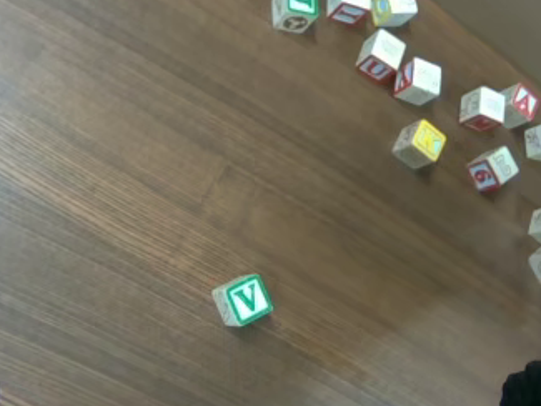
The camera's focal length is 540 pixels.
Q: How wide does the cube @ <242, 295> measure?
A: 3.7 cm, roughly.
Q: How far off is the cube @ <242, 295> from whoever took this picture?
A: It's about 39.3 cm away.
